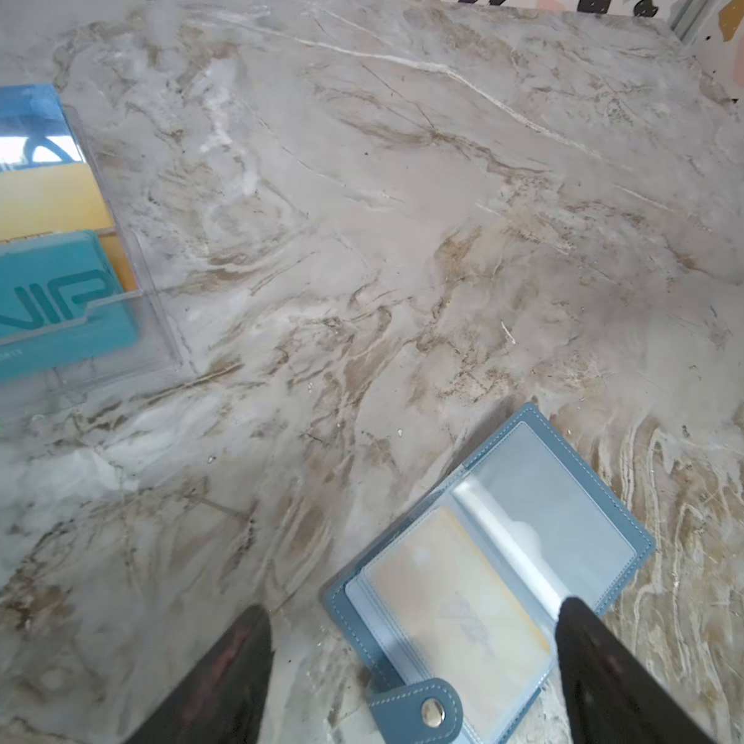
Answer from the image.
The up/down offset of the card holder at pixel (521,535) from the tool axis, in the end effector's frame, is 3 inches down.
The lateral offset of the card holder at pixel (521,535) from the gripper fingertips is 2 inches to the right.
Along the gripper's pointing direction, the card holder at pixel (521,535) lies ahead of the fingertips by 4 inches.
